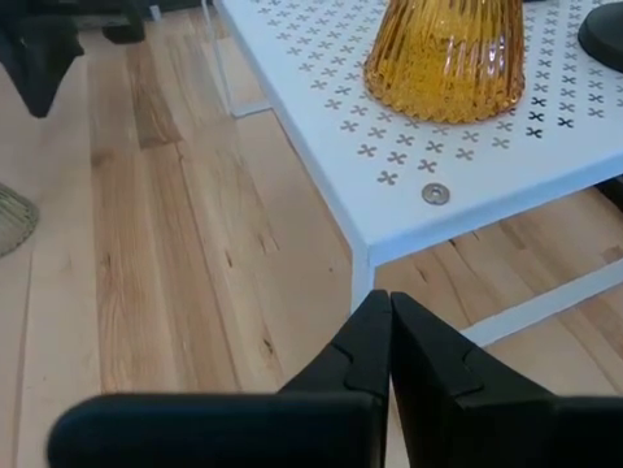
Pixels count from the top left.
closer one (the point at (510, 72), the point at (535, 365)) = the point at (510, 72)
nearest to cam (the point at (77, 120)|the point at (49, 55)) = the point at (49, 55)
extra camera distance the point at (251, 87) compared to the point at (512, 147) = 31.3 centimetres
